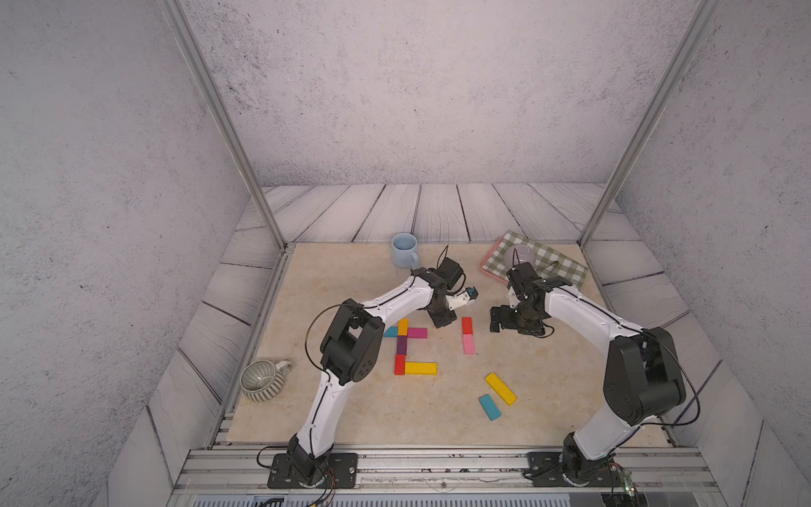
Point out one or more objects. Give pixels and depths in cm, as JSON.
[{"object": "red block", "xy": [399, 359], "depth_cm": 93.7}, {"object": "purple block", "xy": [401, 340], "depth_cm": 96.2}, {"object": "magenta block", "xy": [414, 333], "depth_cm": 98.4}, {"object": "aluminium base rail", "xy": [379, 470], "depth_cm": 75.9}, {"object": "pink plastic tray", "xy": [494, 249], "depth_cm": 120.7}]
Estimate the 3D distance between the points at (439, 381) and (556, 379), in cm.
32.8
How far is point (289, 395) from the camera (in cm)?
87.4
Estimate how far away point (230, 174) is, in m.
0.958
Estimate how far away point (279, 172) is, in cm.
104.5
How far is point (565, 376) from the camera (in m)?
0.899
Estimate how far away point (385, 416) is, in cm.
83.4
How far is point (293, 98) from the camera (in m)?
0.871
